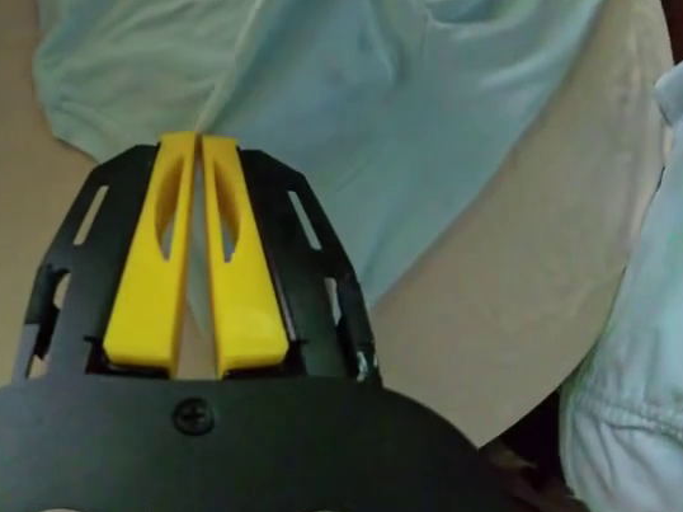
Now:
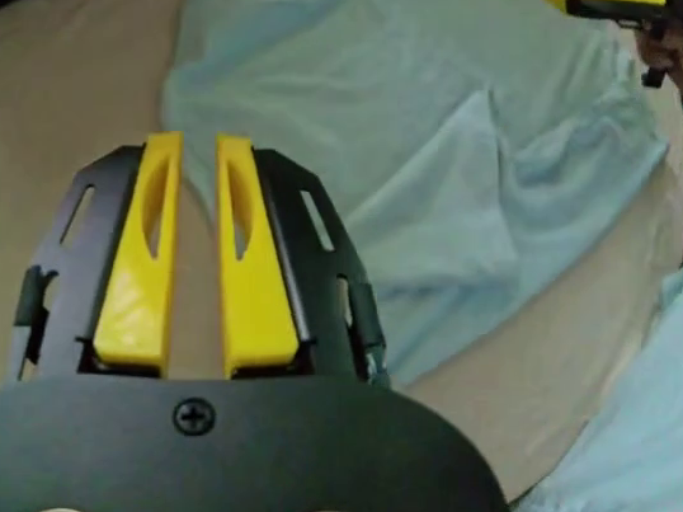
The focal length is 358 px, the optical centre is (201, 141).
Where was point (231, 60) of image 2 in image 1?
[93, 14]
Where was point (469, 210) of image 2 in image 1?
[397, 78]
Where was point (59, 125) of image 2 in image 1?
out of view
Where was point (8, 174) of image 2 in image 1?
out of view
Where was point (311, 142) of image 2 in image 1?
[195, 65]
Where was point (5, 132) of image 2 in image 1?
out of view
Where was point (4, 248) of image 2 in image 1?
out of view
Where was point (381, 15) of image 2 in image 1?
out of view
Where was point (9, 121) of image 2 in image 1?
out of view
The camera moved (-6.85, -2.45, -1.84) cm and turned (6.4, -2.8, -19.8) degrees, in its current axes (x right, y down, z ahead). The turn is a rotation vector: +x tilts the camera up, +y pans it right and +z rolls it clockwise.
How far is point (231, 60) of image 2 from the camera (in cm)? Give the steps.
Match in image 1: (93, 14)
Lens distortion: too large to triangulate
Depth by eye ≈ 31.9 cm
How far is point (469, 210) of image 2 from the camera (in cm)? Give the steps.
Match in image 1: (397, 78)
Lens distortion: too large to triangulate
Depth by eye ≈ 25.3 cm
